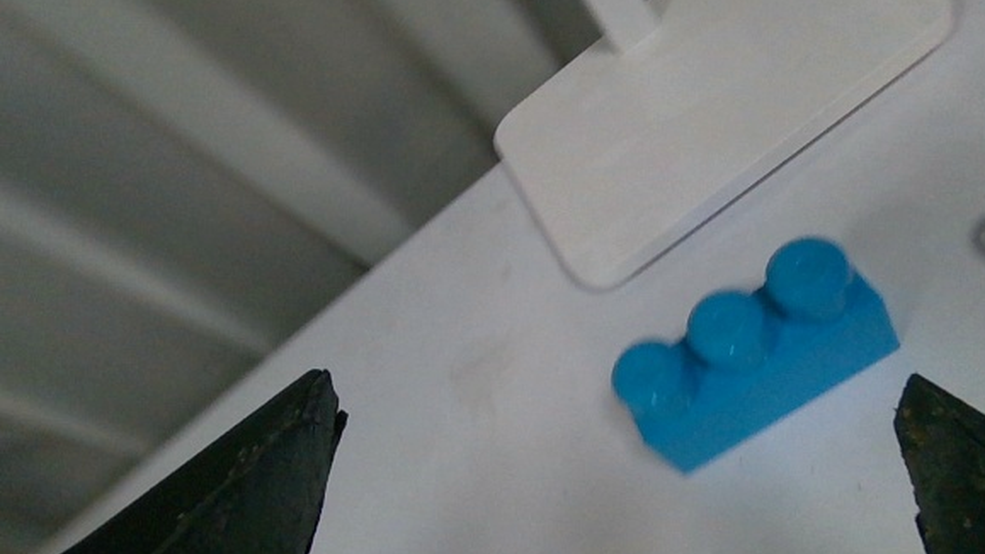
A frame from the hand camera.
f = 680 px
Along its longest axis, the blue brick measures 9.5 centimetres.
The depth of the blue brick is 23.4 centimetres.
